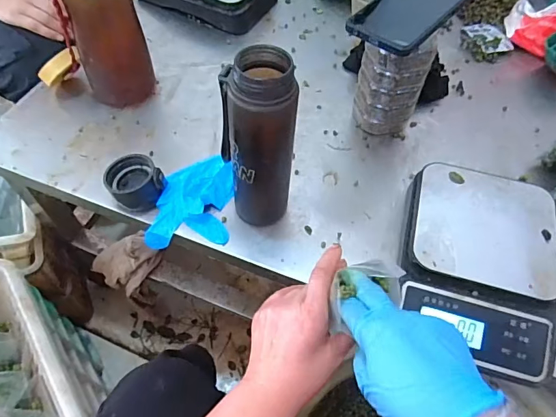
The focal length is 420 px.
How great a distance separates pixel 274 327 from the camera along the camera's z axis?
0.359 m

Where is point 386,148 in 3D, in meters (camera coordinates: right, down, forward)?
(0.146, -0.081, 0.564)

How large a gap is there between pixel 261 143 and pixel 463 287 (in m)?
0.245

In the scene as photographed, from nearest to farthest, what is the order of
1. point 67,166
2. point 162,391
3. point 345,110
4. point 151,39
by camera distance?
1. point 162,391
2. point 67,166
3. point 345,110
4. point 151,39

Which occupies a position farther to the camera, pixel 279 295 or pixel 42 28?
pixel 42 28

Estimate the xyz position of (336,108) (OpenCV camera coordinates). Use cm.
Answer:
(8.5, -14.6, 60.7)

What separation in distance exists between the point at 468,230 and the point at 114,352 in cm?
75.3

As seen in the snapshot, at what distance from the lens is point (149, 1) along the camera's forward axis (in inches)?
28.65

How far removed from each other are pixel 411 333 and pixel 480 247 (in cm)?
18.3

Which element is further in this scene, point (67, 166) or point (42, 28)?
point (42, 28)

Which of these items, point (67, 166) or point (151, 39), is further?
point (151, 39)

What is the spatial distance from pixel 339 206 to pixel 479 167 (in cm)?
20.0

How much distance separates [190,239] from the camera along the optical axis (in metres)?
0.479

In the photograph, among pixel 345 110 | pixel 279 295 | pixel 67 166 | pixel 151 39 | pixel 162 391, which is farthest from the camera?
pixel 151 39

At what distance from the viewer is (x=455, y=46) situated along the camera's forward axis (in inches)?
27.67

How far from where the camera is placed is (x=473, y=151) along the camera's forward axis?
569 millimetres

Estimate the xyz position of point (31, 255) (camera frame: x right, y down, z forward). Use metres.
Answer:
(-0.416, 0.079, 0.705)

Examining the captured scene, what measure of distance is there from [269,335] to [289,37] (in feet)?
1.746

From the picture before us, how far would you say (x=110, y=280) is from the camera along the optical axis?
70.6cm

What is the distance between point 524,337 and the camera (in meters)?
0.398

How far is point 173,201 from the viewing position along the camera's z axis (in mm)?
493

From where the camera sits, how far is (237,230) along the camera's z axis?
485mm

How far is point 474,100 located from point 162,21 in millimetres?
530
